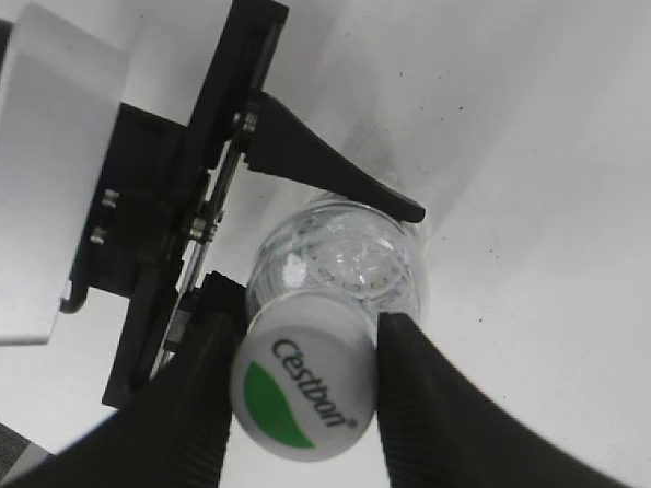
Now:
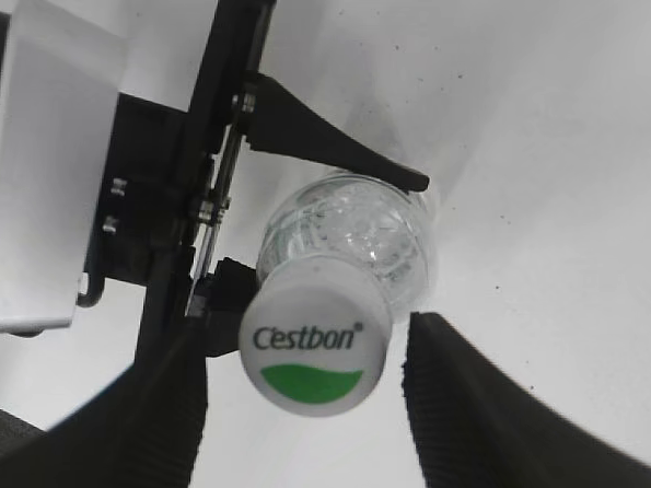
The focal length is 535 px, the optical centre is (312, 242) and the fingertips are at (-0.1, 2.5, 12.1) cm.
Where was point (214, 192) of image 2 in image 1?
[208, 208]
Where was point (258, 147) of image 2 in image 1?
[256, 168]
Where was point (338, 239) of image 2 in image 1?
[328, 259]
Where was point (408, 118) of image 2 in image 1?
[407, 144]
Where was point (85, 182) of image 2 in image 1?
[76, 196]
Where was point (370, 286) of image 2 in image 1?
[358, 323]
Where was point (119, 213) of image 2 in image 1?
[109, 226]
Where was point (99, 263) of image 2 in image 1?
[84, 272]
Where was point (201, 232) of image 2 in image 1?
[191, 246]
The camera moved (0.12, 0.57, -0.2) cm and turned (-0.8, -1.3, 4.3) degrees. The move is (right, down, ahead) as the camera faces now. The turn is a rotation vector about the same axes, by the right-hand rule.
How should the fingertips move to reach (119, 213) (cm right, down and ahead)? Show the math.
In image 1: (109, 226)
Lens distortion: small
With the camera's turn undone = (109, 226) rotated by (0.8, 1.3, -4.3) degrees = (122, 233)
Parallax in y = 233 - 213 = 20 px
Pixels from centre = 233 - 242 = -9 px
Depth = (focal length · move down - pixels from centre · move ahead) / parallax = (535 · 0.57 - (-9) · (-0.2)) / 20 = (304.95 - 1.8) / 20 = 303.15 / 20 = 15.2 cm
Right of the camera = (x - centre x) · depth / focal length = (119 - 312) · 15.2 / 535 = -5.5 cm
Down from the camera = (y - centre y) · depth / focal length = (213 - 242) · 15.2 / 535 = -0.8 cm
Offset = (right, down, depth) - fingertips = (-5.5, -0.8, 15.2) - (-0.1, 2.5, 12.1) = (-5.4, -3.3, 3.1) cm
Between the fingers? no
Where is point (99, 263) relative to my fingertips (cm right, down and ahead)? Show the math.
In image 1: (84, 272)
Lens distortion: small
With the camera's turn undone = (84, 272) rotated by (0.8, 1.3, -4.3) degrees = (101, 281)
Parallax in y = 281 - 263 = 18 px
Pixels from centre = 281 - 242 = 39 px
Depth = (focal length · move down - pixels from centre · move ahead) / parallax = (535 · 0.57 - 39 · (-0.2)) / 18 = (304.95 - (-7.8)) / 18 = 312.75 / 18 = 17.4 cm
Right of the camera = (x - centre x) · depth / focal length = (99 - 312) · 17.4 / 535 = -6.9 cm
Down from the camera = (y - centre y) · depth / focal length = (263 - 242) · 17.4 / 535 = 0.7 cm
Offset = (right, down, depth) - fingertips = (-6.9, 0.7, 17.4) - (-0.1, 2.5, 12.1) = (-6.8, -1.8, 5.3) cm
Between the fingers? no
